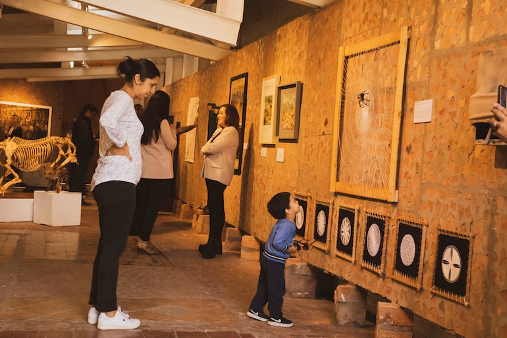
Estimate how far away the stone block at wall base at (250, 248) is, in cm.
682.4
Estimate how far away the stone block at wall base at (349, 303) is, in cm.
445.7
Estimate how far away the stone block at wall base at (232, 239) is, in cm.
746.5
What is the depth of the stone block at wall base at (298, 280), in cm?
530.1
